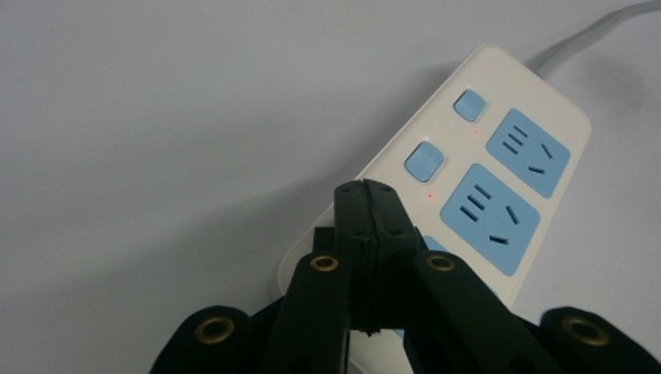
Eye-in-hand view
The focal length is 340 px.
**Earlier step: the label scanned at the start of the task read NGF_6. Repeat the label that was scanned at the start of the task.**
NGF_6

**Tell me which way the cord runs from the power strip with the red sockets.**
The sockets are blue, not red, and the cord runs off toward the upper right.

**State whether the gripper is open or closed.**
The gripper is closed, with its fingertips together.

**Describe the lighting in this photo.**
Dim, with soft shadows

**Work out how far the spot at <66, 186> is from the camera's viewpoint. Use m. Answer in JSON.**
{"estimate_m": 0.126}

